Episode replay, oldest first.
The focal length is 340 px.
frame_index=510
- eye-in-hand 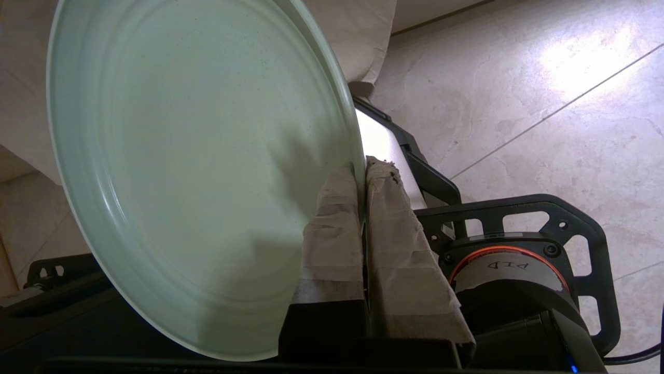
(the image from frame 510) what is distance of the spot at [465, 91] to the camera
Roughly 69.7 cm
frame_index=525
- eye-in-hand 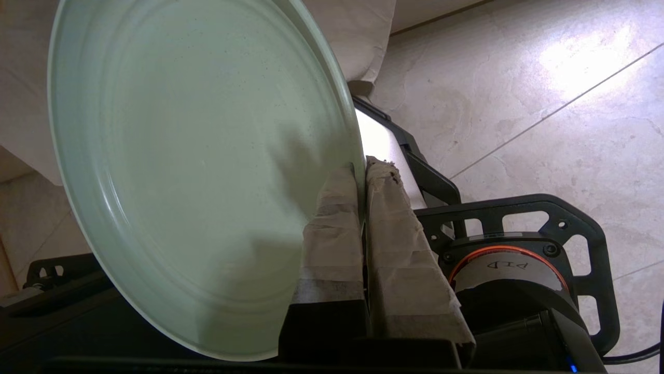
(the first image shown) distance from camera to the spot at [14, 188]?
Roughly 137.8 cm
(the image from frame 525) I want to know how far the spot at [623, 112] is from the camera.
Roughly 60.1 cm
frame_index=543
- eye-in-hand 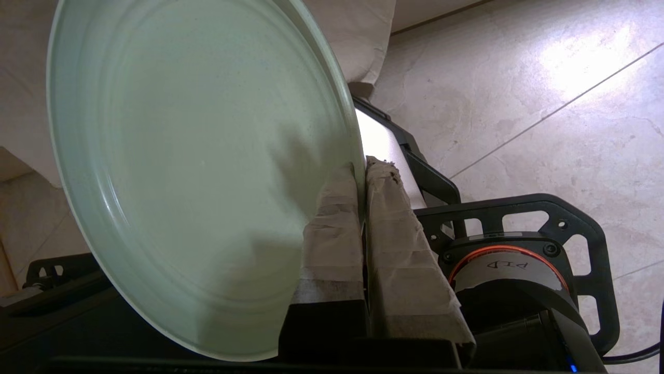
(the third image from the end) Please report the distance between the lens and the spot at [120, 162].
Roughly 20.0 cm
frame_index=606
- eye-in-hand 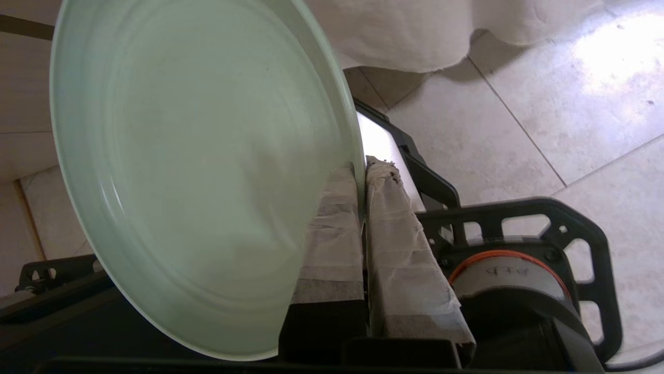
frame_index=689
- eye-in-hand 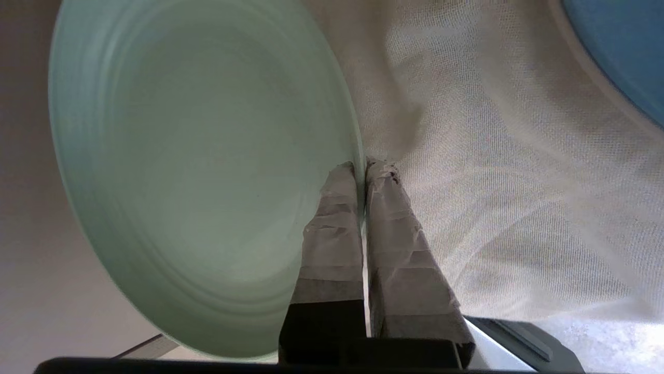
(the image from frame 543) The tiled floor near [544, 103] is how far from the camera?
Roughly 64.8 cm
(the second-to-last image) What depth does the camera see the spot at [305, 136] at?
Roughly 16.5 cm
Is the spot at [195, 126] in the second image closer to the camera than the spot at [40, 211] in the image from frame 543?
Yes
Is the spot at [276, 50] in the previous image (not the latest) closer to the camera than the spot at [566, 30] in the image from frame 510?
Yes
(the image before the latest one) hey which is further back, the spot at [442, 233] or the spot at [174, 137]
The spot at [442, 233]
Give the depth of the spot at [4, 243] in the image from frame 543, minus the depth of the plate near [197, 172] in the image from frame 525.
127.9 cm
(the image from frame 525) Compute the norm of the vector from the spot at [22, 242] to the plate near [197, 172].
Roughly 177.2 cm
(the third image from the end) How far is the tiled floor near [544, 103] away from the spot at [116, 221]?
Roughly 72.8 cm
